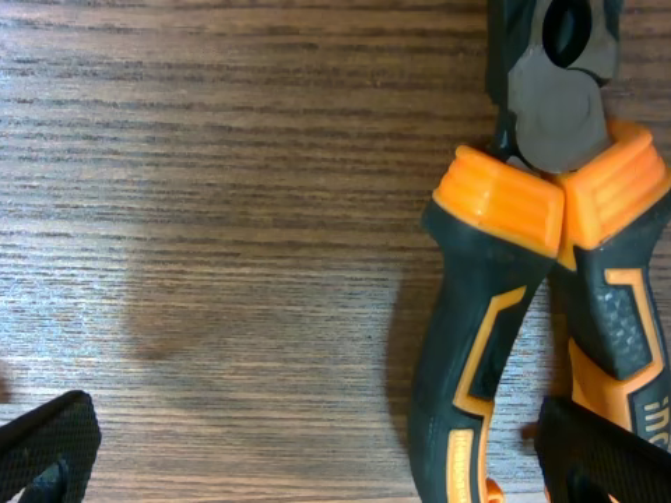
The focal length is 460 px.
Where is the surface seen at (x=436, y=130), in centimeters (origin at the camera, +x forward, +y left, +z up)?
(8.7, -1.9, 2.3)

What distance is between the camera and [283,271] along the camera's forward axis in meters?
0.098

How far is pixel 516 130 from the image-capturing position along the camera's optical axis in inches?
2.86

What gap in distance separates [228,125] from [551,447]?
0.088 m

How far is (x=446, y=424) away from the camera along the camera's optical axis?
9.4 centimetres

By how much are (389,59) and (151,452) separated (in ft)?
0.369

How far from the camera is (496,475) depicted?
132 millimetres

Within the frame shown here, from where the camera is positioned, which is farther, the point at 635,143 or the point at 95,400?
the point at 95,400

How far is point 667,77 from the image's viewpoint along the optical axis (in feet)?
0.282

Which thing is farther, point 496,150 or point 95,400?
point 95,400

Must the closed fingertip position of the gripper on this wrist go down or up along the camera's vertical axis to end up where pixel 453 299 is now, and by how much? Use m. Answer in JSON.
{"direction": "up", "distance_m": 0.025}

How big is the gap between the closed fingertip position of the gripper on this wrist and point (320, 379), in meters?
0.017

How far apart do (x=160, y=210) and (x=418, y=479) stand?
3.37 inches

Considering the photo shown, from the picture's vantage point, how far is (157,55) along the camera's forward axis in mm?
77

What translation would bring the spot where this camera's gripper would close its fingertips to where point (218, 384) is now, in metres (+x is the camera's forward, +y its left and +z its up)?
(0.015, 0.025, 0.002)

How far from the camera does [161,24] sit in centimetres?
7.5

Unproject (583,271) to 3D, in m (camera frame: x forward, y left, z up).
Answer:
(0.081, -0.043, -0.004)

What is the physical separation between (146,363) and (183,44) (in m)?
0.072

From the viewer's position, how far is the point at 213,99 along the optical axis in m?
0.081

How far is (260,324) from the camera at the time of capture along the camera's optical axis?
10.3 centimetres

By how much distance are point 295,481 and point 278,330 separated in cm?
5.2

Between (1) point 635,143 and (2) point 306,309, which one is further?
(2) point 306,309

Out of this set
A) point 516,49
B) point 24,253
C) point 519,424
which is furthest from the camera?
point 519,424

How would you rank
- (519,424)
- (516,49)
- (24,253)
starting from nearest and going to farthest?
(516,49) → (24,253) → (519,424)

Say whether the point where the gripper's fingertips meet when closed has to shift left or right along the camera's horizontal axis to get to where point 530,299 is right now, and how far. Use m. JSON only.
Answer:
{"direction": "right", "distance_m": 0.039}

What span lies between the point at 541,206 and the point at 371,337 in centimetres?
4.9

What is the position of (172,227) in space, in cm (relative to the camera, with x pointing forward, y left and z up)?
(9.1, 3.3, 0.5)
